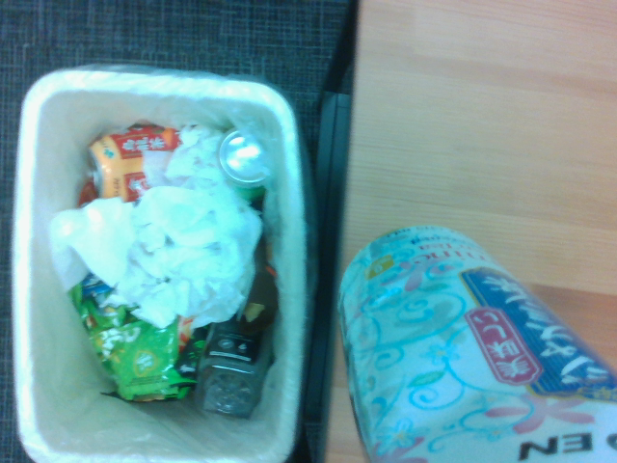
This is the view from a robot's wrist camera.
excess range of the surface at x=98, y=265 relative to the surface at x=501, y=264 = 0.119 meters.
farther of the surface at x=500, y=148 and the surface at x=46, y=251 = The surface at x=46, y=251.
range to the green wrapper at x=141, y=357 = 0.558 meters.
